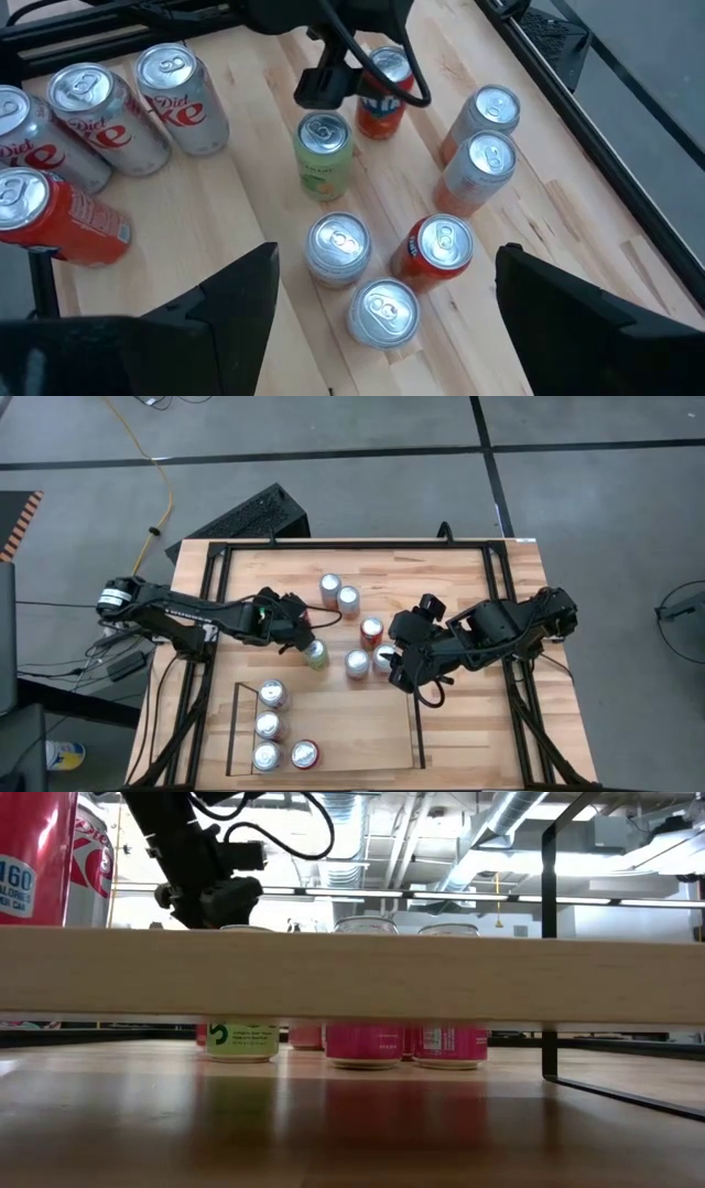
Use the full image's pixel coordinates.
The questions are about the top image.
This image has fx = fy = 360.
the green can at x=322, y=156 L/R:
left
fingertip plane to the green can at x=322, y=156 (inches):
10.5
